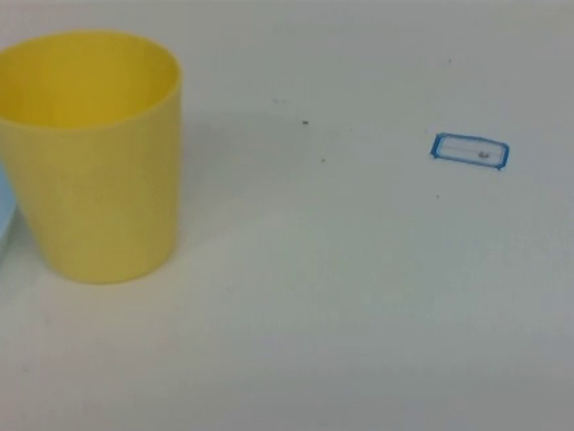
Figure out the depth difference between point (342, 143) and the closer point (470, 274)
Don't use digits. Eight centimetres
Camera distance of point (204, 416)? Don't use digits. Twenty-nine centimetres
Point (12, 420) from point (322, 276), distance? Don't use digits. Thirteen centimetres
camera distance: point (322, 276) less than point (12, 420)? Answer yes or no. No
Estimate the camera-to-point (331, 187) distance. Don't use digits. Thirty-nine centimetres
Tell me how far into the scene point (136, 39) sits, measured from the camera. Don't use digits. Thirty-three centimetres
